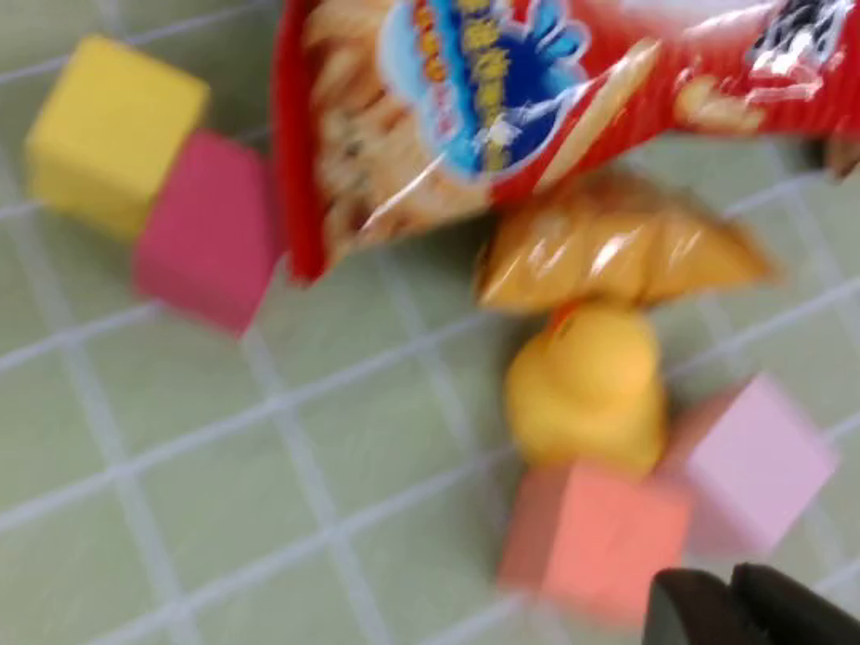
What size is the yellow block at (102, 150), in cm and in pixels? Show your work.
True size ~ 5.0 cm
Edge pixels: (69, 213), (151, 57)
Size in the image = sqrt((151 - 69)**2 + (213 - 57)**2) = 176 px
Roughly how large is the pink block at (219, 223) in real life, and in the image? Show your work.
True size ~ 4.9 cm
Edge pixels: (182, 309), (252, 150)
Size in the image = sqrt((252 - 182)**2 + (309 - 150)**2) = 174 px
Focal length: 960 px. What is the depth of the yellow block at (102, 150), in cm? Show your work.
Depth = focal length * true size / size in the image = 960 * 5.0 / 176 = 27.3 cm
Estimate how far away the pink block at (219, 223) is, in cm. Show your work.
Depth = focal length * true size / size in the image = 960 * 4.9 / 174 = 27.0 cm
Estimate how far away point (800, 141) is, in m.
0.348
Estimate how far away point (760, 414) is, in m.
0.281
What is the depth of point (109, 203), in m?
0.269
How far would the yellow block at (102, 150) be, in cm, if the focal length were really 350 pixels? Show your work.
Depth = focal length * true size / size in the image = 350 * 5.0 / 176 = 9.9 cm
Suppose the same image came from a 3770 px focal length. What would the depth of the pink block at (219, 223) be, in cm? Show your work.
Depth = focal length * true size / size in the image = 3770 * 4.9 / 174 = 106.2 cm
